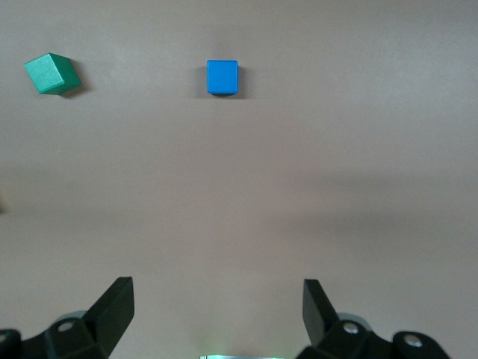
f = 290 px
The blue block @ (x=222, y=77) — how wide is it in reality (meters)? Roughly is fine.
The width of the blue block @ (x=222, y=77) is 0.05 m.

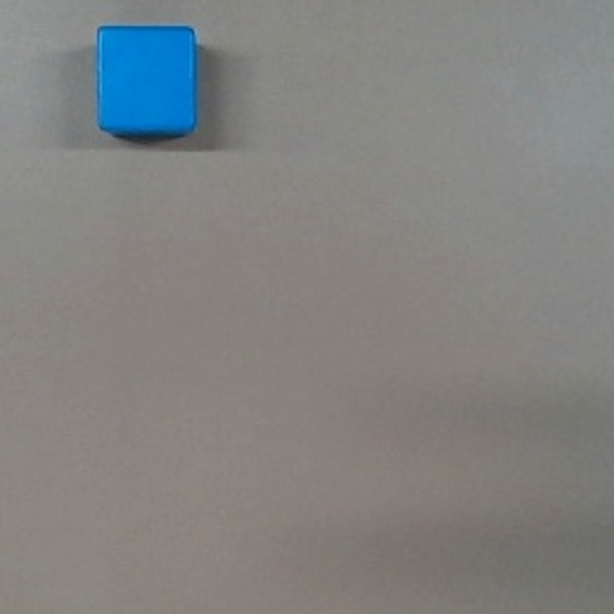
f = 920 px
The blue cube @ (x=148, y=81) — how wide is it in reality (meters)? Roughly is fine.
The width of the blue cube @ (x=148, y=81) is 0.05 m.

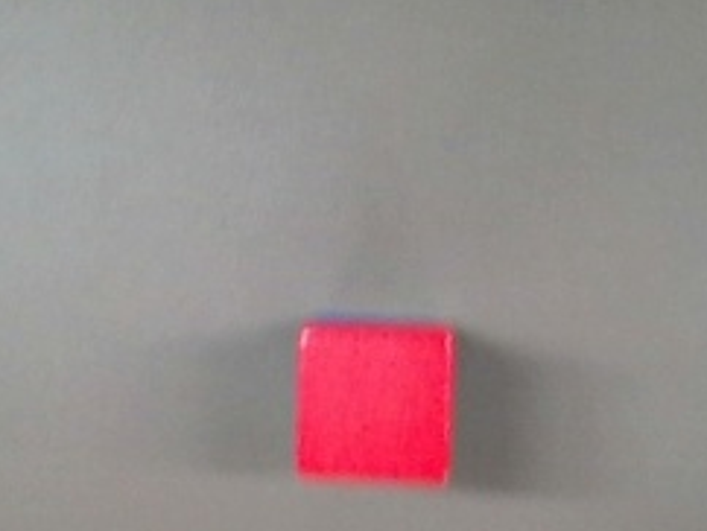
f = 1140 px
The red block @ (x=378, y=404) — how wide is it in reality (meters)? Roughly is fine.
The width of the red block @ (x=378, y=404) is 0.05 m.

